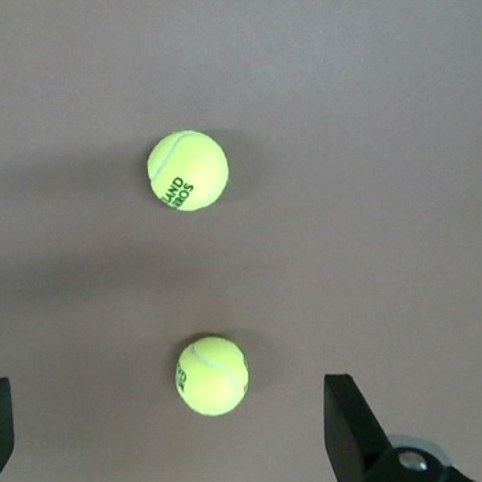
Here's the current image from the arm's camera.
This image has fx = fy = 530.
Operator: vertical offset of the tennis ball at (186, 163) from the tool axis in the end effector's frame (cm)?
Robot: 5.2 cm up.
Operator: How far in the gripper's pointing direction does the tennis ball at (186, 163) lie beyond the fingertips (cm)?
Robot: About 27.3 cm.
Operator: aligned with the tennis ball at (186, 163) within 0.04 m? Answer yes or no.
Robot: No
